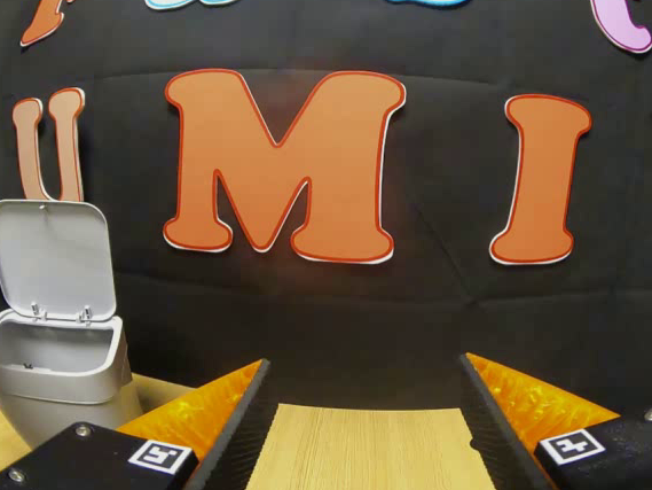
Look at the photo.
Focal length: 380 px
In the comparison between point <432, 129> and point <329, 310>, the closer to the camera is point <432, 129>.
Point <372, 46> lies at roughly 0.45 m from the camera.
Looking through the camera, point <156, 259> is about 0.58 m away.
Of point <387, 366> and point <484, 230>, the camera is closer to point <484, 230>.
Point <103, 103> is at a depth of 0.51 m.
